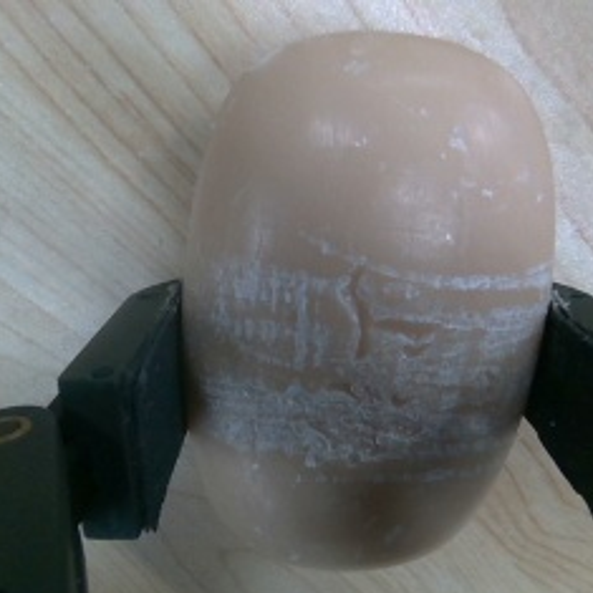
How wide is the beige oval soap bar from the gripper's point of view, in centimeters?
5.0 centimeters
longest dimension the beige oval soap bar
(in centimeters)
7.4 centimeters
